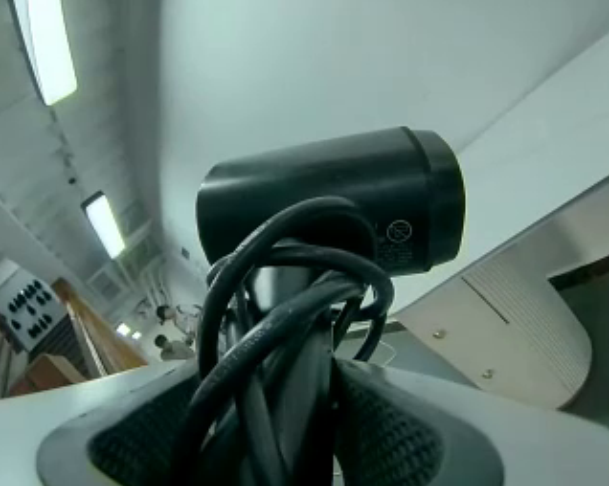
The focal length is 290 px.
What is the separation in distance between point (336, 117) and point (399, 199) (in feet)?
3.522

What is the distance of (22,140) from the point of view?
47.53 inches

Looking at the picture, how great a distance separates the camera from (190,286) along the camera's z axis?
4.521 meters

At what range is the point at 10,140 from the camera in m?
1.131

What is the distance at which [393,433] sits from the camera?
7.8cm

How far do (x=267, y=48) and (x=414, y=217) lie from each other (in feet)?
3.814

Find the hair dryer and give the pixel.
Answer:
(328, 199)

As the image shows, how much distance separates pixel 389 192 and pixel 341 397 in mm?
86

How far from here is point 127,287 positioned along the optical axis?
162.37 inches

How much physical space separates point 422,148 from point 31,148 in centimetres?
220.4

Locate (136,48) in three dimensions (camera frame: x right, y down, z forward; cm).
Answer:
(-97.4, -115.5, 132.5)

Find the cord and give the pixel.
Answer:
(274,312)

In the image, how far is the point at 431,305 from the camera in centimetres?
65.7

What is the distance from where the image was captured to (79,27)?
1040 millimetres

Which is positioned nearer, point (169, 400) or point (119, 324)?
point (169, 400)

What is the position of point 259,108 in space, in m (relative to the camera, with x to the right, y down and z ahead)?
(-0.201, -0.625, 1.240)

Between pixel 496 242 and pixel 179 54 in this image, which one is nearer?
pixel 496 242

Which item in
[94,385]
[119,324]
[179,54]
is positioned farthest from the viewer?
[119,324]

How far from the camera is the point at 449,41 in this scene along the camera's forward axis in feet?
2.254
